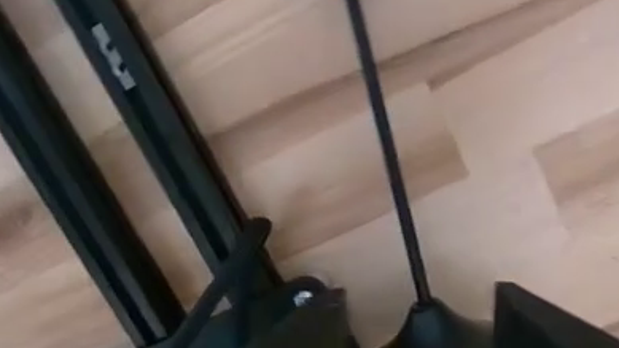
> Tell me how far into the scene the surface at column 185, row 336 sits, measured from the camera. Report lengths in cm.
19 centimeters
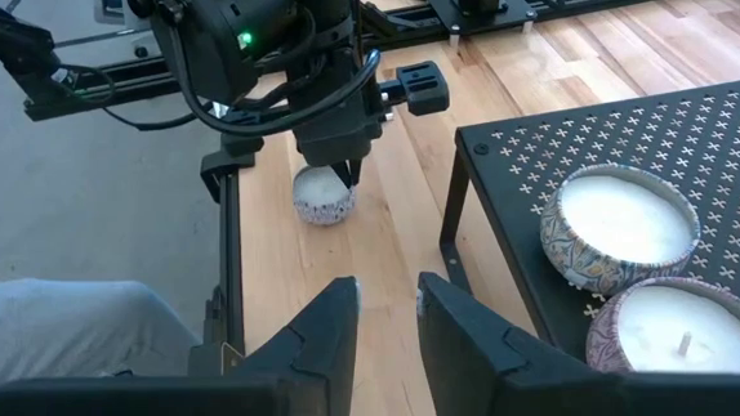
> Tell me how far into the scene the surface at column 71, row 133 sits, measured from the camera. Report lengths in cm.
169 centimeters
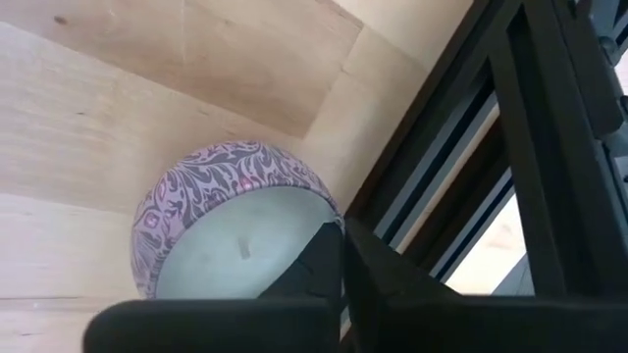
> Tell me how far into the scene the surface at column 330, row 36 sits, measured from the camera. Report lengths in cm.
11 centimeters
